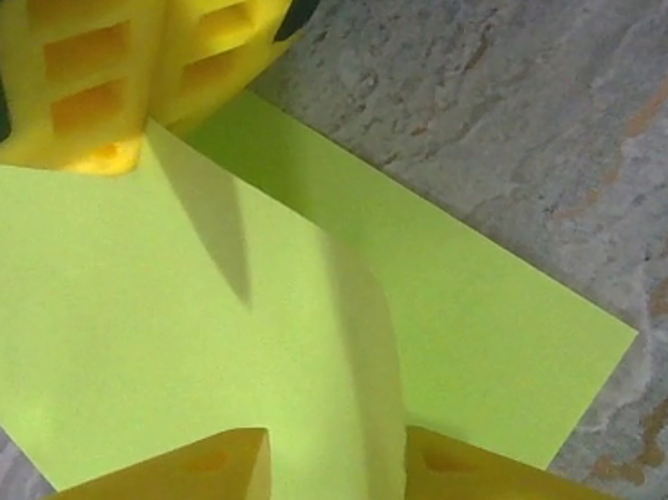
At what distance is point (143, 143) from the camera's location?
116 mm

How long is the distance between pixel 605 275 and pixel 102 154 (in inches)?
3.10

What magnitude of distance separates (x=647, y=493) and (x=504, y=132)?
0.058 meters

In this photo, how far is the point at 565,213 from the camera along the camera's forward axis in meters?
0.111

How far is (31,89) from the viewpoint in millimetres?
76

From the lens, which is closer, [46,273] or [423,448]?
[423,448]

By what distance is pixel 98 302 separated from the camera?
0.143m

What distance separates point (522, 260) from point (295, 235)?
0.038 meters

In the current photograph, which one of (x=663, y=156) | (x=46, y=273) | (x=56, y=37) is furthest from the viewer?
(x=46, y=273)

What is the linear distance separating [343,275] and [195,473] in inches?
2.00

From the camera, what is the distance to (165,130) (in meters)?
0.113

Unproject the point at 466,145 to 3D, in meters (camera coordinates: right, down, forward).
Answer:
(0.022, -0.017, 0.117)

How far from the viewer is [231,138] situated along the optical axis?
5.41 inches

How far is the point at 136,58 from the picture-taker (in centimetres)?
8.3

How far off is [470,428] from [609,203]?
0.140ft

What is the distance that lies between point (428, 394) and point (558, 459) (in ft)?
0.073

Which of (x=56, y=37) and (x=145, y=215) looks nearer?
(x=56, y=37)

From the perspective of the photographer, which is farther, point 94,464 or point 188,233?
point 94,464

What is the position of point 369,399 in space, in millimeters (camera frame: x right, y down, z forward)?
(6, 25, 122)

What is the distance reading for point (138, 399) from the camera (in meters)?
0.142

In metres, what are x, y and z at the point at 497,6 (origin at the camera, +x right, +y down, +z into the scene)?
(0.027, -0.040, 0.114)

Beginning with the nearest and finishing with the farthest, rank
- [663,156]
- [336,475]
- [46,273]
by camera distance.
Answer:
[663,156] → [336,475] → [46,273]

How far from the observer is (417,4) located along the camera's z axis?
0.120m
